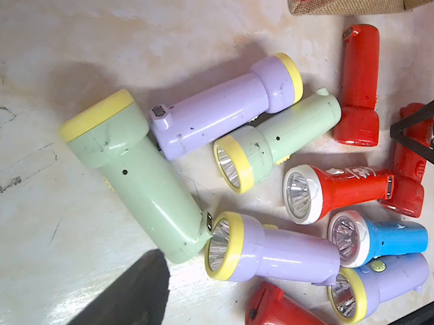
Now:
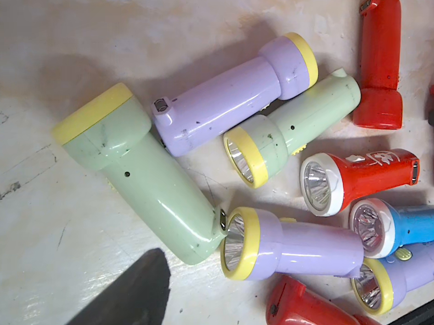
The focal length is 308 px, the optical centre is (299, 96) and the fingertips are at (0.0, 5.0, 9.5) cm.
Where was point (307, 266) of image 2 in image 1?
[286, 271]
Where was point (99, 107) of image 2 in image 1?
[104, 109]
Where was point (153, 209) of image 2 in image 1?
[145, 208]
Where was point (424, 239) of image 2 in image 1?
[397, 251]
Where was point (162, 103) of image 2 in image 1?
[160, 110]
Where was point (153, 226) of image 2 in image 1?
[144, 224]
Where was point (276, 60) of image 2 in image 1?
[265, 76]
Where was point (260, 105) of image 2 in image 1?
[249, 116]
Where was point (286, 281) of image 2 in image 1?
[266, 286]
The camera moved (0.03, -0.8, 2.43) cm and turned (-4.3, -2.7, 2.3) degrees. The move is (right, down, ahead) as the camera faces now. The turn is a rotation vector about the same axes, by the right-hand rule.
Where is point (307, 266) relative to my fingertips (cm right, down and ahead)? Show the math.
In image 1: (286, 271)
Lens distortion: small
Corrected for the turn = (286, 271) rotated by (4.3, 2.7, -2.3) degrees = (307, 242)
Shift in y = 242 - 266 = -24 px
Pixels from centre = 242 - 96 = 146 px
Depth = (focal length × move down - pixels from centre × move ahead) / shift = (308 × (-0.8) - 146 × 2.43) / (-24) = (-246.4 - 354.78) / (-24) = -601.18 / (-24) = 25.0 cm
Right of the camera ≈ 0.6 cm
Down from the camera ≈ 13.0 cm
Offset = (right, down, depth) - fingertips = (0.6, 13.0, 25.0) - (0.0, 5.0, 9.5) = (0.6, 8.0, 15.5) cm
If I closed now, would that point be between the fingertips? no
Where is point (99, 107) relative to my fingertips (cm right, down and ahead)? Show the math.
In image 1: (104, 109)
Lens distortion: small
Corrected for the turn = (104, 109) rotated by (4.3, 2.7, -2.3) degrees = (124, 93)
Shift in x = 124 - 99 = 25 px
Pixels from centre = 124 - 299 = -175 px
Depth = (focal length × move right - pixels from centre × move ahead) / shift = (308 × 0.03 - (-175) × 2.43) / 25 = (9.24 - (-425.25)) / 25 = 434.49 / 25 = 17.4 cm
Right of the camera = (x - centre x) × depth / focal length = (99 - 299) × 17.4 / 308 = -11.3 cm
Down from the camera = (y - centre y) × depth / focal length = (107 - 96) × 17.4 / 308 = 0.6 cm
Offset = (right, down, depth) - fingertips = (-11.3, 0.6, 17.4) - (0.0, 5.0, 9.5) = (-11.3, -4.4, 7.9) cm
If I closed now, would that point be between the fingertips? no
